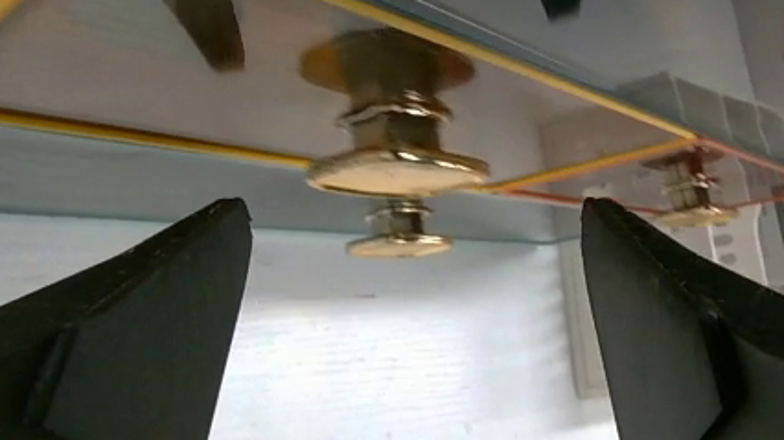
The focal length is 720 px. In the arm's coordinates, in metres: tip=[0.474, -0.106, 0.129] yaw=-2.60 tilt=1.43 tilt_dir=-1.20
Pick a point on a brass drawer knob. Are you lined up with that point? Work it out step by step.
Brass drawer knob: pixel (392, 168)
Spot straight below the gripper: (126, 300)
Gap right in the image ~ -0.013 m (as if seen from straight overhead; perspective puts the point's pixel right of the landing spot)
Gap up in the image ~ 0.004 m
Image right, in the arm's axes = (cos(yaw), sin(yaw)) = (cos(-2.60), sin(-2.60)) = (-0.857, -0.516)
Image up, in the arm's axes = (-sin(yaw), cos(yaw)) = (0.516, -0.857)
Move = gap right * image right + gap up * image up = -0.013 * (-0.857, -0.516) + 0.004 * (0.516, -0.857) = (0.013, 0.003) m
Target = tip + move = (0.474, -0.106) + (0.013, 0.003) = (0.487, -0.103) m
Length of the move = sqrt(0.013**2 + 0.003**2) = 0.013 m
Lined up (within 0.02 m)? 0.013 < 0.02, so yes
